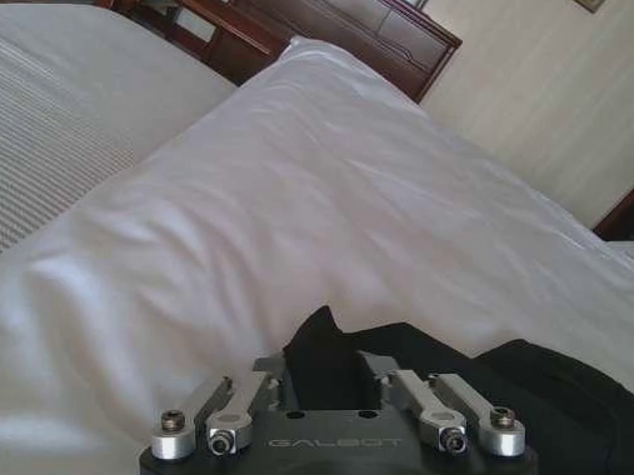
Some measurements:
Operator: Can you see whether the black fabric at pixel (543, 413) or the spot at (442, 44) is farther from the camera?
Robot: the spot at (442, 44)
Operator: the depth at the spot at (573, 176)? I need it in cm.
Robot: 330.5 cm
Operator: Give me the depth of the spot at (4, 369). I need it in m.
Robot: 0.141 m
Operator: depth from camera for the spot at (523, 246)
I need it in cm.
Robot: 61.8 cm
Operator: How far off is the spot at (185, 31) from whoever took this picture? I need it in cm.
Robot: 303.4 cm
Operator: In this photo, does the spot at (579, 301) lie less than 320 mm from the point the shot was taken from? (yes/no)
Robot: no
